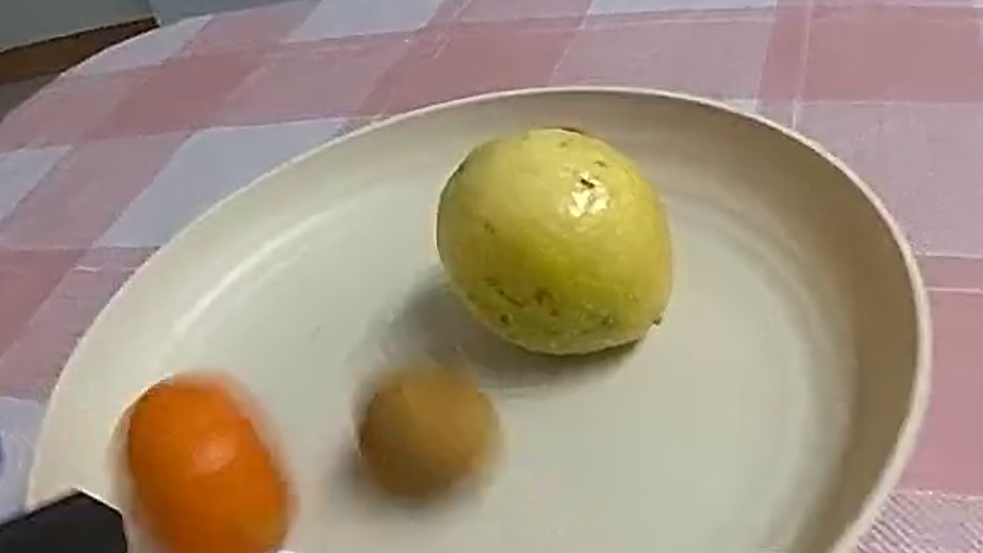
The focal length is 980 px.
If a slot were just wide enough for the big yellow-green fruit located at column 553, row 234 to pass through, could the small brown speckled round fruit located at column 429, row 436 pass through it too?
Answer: yes
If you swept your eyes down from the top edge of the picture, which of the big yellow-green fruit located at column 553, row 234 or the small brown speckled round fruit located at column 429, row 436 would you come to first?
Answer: the big yellow-green fruit
